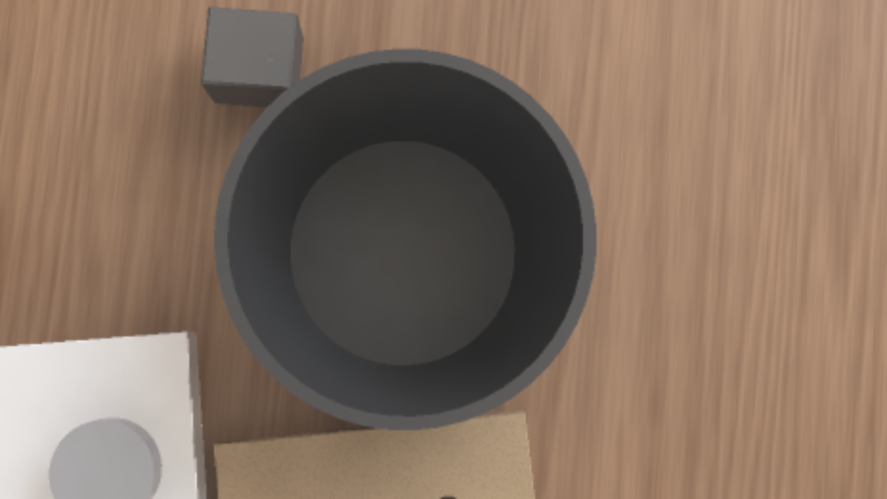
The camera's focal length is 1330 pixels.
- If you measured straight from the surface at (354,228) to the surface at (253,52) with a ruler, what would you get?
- 6.4 cm.
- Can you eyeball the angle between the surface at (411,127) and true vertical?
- 20°.
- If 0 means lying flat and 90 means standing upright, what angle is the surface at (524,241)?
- 69°.
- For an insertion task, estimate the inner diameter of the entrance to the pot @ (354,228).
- 9.4 cm.
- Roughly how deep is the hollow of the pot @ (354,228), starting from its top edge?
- 6.0 cm.
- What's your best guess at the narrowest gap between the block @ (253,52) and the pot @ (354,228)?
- 0.8 cm.
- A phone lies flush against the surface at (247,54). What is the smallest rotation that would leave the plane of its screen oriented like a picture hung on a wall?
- 90°.
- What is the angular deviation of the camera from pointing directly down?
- 5°.
